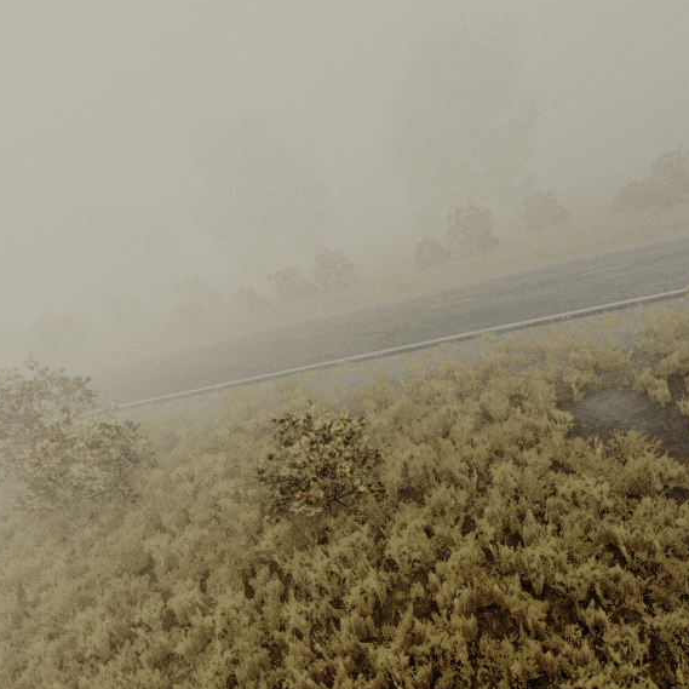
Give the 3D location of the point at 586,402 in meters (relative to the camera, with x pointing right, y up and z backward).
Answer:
(5.04, -1.20, -8.28)

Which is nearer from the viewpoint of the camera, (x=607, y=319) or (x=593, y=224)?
(x=607, y=319)

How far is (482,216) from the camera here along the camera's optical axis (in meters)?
25.5

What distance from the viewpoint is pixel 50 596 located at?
20.7 ft

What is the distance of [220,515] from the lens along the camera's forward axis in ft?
22.8

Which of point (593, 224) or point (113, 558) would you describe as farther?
point (593, 224)

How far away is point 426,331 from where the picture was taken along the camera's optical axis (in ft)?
44.9

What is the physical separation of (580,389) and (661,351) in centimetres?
187

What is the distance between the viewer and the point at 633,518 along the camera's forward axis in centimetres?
505

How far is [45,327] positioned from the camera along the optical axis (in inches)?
1014

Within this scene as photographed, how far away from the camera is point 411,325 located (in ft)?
48.1

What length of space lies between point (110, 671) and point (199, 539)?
2.09 metres

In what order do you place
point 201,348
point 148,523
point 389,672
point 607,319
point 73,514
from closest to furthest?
point 389,672, point 148,523, point 73,514, point 607,319, point 201,348

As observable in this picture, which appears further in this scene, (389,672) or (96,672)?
(96,672)

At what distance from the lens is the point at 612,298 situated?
12314mm

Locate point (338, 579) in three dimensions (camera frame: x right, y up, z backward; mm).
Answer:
(-91, -3154, -5330)

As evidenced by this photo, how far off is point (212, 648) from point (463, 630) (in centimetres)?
294

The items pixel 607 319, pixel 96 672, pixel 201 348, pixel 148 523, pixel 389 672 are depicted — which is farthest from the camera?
pixel 201 348

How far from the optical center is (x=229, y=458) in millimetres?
9313

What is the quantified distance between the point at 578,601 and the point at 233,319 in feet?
75.9
